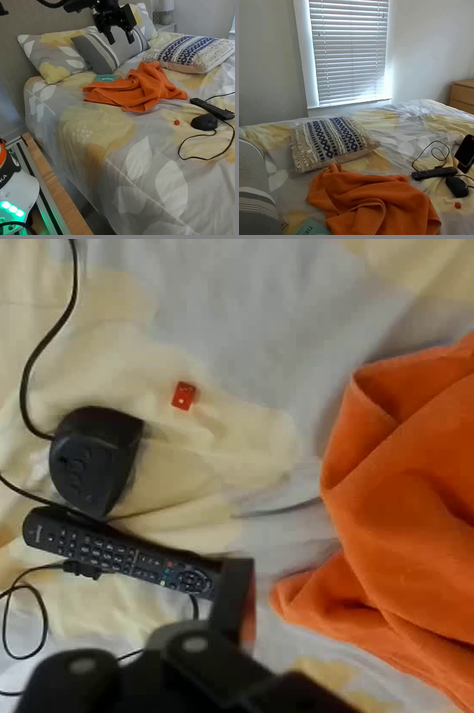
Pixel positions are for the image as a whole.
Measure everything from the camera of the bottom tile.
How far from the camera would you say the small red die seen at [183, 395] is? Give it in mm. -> 498
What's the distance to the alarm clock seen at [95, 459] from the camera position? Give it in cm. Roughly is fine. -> 53
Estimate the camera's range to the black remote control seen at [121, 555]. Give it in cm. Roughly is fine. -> 60
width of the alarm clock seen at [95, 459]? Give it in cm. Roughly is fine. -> 7
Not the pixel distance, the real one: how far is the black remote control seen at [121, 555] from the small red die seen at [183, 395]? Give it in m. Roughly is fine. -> 0.18
